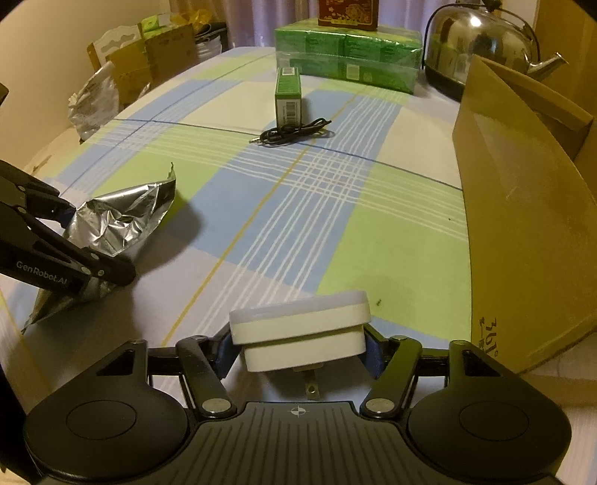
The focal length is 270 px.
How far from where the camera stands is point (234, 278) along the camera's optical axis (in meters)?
0.20

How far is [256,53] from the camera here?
56.6 centimetres

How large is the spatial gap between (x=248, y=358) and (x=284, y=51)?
52.4 centimetres

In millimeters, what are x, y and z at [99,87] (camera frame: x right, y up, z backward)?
(-820, 711, -778)

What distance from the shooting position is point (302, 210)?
9.39 inches

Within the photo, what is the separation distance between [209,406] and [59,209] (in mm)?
232

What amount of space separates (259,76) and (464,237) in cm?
46.5

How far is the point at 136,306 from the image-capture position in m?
0.19

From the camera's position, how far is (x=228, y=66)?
51.3 centimetres

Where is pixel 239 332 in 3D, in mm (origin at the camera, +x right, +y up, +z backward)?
(-22, -28, -102)

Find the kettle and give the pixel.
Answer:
(481, 40)

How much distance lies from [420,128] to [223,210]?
11.18 inches

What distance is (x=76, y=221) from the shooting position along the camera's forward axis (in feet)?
0.56

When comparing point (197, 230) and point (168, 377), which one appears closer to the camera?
point (168, 377)

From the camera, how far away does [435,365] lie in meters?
0.08

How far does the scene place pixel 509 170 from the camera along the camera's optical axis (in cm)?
14.2

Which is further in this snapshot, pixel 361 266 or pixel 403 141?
pixel 403 141

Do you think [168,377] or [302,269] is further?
[302,269]
